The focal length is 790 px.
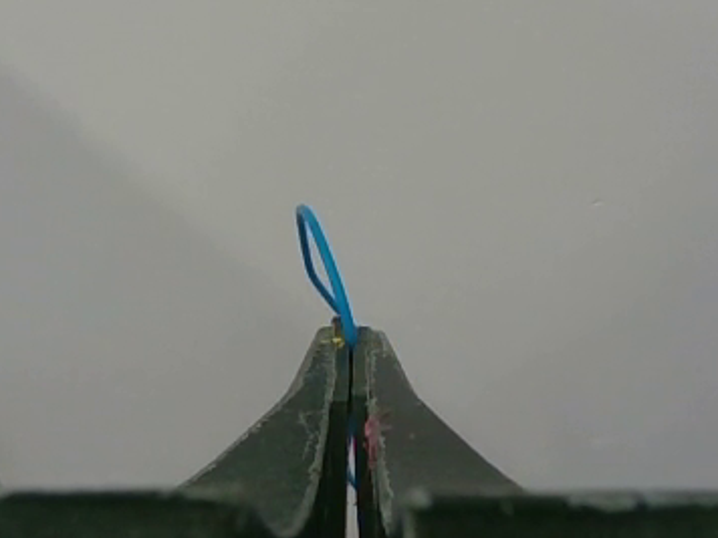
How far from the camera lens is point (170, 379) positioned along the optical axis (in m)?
0.527

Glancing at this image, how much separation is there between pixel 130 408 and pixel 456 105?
0.323 metres

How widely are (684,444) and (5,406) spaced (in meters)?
0.490

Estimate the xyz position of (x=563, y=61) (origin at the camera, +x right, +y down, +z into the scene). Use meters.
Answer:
(0.092, -0.093, 0.350)

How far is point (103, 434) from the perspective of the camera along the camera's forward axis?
57.6cm

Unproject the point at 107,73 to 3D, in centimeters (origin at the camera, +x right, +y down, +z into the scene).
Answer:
(-14.8, -11.5, 46.0)

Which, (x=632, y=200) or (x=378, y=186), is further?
(x=378, y=186)

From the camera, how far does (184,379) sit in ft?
1.711

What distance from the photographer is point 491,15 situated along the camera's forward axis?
356 millimetres

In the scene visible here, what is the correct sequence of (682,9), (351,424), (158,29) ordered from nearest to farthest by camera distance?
(351,424), (682,9), (158,29)

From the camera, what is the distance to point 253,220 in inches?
17.86

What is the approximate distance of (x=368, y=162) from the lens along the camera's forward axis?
16.12 inches

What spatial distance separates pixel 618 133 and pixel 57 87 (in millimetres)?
332

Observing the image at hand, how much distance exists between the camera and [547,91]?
14.09 inches

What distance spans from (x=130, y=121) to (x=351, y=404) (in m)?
0.398

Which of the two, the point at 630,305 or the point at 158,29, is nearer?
the point at 630,305

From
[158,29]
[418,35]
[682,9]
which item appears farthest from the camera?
[158,29]

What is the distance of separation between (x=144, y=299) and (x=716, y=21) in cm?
36.6

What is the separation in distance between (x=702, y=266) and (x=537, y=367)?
0.098 m

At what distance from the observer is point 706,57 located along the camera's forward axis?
1.065ft

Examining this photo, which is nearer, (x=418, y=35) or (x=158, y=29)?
(x=418, y=35)

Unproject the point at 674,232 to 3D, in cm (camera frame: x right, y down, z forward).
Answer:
(14.4, -1.7, 35.6)

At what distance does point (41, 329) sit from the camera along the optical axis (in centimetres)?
56.4
